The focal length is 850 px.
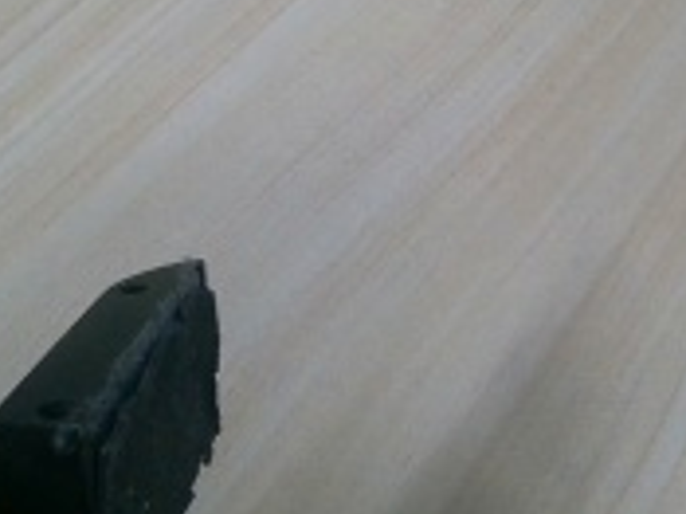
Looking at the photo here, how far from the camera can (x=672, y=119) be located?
0.565 ft

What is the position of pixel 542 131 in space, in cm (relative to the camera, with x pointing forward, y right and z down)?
(16.9, 4.0, -2.5)

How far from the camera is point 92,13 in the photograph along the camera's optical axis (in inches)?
6.89

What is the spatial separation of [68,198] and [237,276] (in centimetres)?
3.4

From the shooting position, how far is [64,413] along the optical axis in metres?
0.062

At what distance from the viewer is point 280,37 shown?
17.6 centimetres

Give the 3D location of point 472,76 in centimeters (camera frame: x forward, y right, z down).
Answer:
(17.4, 2.7, -3.7)

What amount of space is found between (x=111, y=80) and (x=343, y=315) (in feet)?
0.215

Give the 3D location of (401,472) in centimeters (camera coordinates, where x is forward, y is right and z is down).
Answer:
(13.8, 1.0, 3.5)

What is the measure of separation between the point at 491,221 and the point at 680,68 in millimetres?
59

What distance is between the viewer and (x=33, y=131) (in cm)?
16.2

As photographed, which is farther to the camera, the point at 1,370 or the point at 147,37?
the point at 147,37

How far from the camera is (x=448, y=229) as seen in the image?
15.8 centimetres

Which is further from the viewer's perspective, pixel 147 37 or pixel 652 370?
pixel 147 37

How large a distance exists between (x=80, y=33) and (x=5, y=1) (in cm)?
1.7

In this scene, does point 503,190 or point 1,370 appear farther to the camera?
point 503,190

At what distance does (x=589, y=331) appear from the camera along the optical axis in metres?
0.150

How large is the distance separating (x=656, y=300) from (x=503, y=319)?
3.0 centimetres

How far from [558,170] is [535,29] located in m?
0.035

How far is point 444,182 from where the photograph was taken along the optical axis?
0.533ft

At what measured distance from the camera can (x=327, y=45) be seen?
0.575 feet
